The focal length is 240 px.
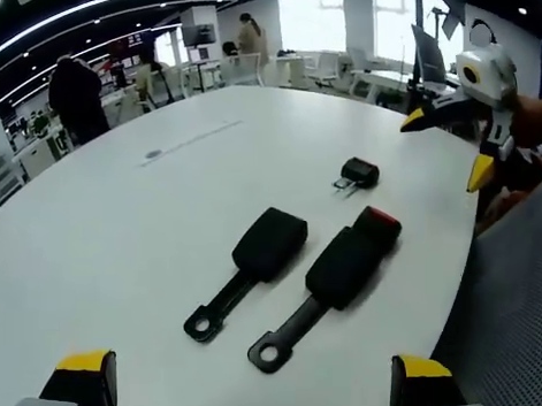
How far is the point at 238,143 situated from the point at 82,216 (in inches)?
12.76

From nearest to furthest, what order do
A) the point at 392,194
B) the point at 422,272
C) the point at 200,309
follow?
1. the point at 200,309
2. the point at 422,272
3. the point at 392,194

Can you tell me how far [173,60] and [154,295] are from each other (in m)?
4.64

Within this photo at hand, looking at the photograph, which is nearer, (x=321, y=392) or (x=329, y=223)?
(x=321, y=392)

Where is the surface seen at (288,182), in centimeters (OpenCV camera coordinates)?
(2.5, -3.0, 35.4)

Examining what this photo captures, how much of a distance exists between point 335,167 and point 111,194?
0.39 m

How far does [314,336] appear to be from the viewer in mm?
177

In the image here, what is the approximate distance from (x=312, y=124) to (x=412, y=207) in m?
0.32

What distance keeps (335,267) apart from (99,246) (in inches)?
11.64

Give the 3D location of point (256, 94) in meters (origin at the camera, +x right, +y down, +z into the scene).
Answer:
(-0.048, -0.397, 0.834)

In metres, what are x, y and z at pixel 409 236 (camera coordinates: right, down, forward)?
(0.167, 0.034, 0.260)

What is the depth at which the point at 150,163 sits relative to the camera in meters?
0.44

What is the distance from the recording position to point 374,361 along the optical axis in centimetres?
15.4

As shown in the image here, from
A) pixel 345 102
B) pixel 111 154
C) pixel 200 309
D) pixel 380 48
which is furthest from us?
pixel 380 48

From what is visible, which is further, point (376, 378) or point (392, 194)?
point (392, 194)

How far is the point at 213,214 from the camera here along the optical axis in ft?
1.00

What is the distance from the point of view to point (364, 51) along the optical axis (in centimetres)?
336.7

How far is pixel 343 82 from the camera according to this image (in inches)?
138.59

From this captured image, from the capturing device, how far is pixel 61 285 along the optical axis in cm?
21.6

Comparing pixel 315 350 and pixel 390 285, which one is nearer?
pixel 315 350

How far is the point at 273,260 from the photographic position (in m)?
0.22

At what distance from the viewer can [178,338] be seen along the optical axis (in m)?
0.18

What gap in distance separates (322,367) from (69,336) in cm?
25.7
